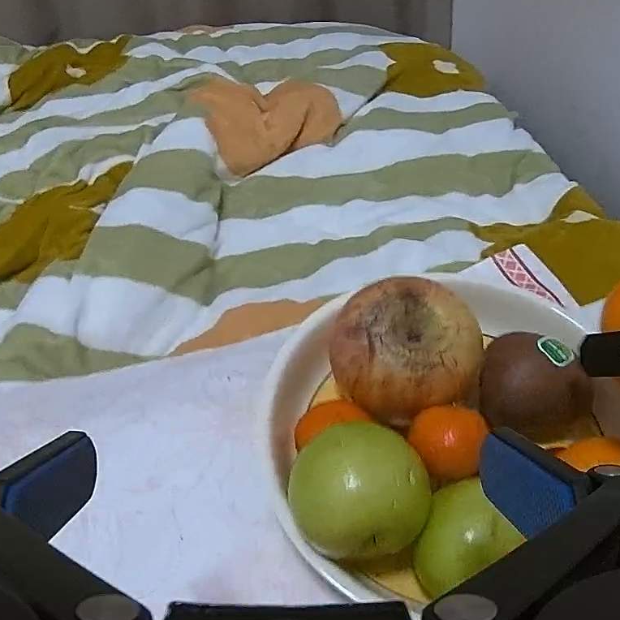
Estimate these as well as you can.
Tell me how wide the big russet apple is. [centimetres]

7.2

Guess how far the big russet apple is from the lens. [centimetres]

26.4

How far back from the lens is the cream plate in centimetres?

28.8

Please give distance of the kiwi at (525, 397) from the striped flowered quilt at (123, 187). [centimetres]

54.6

